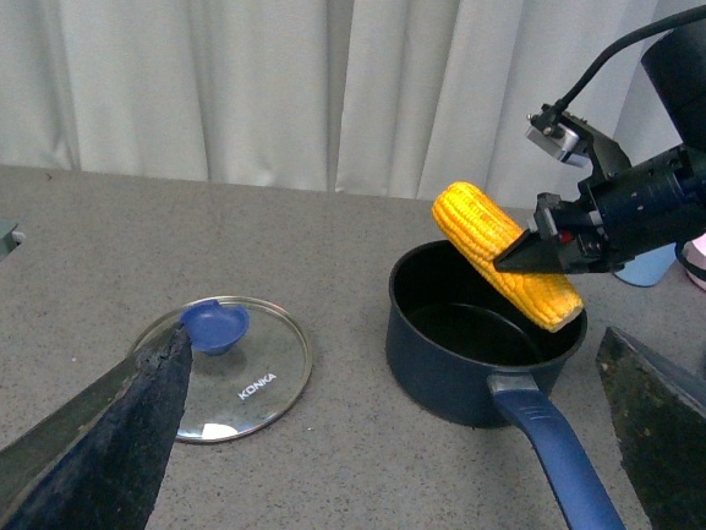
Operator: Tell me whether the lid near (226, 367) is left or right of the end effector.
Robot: left
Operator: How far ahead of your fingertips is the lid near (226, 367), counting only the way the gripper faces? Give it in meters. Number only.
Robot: 0.255
